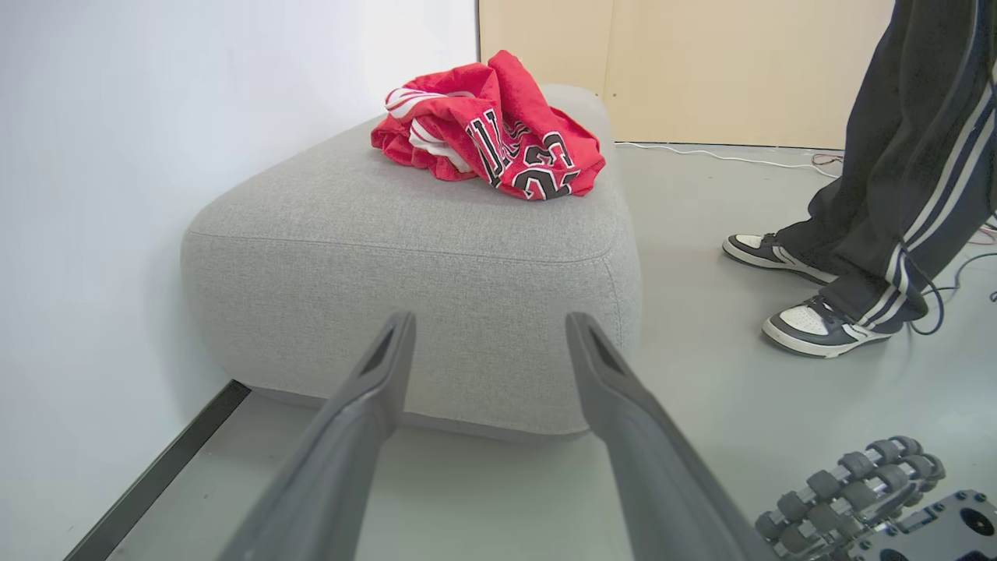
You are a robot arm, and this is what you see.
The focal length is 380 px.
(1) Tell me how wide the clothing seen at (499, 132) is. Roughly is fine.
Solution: That'd be about 0.14 metres.
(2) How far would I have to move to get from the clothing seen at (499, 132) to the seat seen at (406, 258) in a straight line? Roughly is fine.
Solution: The distance is about 0.16 metres.
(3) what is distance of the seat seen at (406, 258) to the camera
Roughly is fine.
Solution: Depth: 0.36 metres.
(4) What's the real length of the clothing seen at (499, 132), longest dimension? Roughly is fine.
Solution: around 0.24 metres
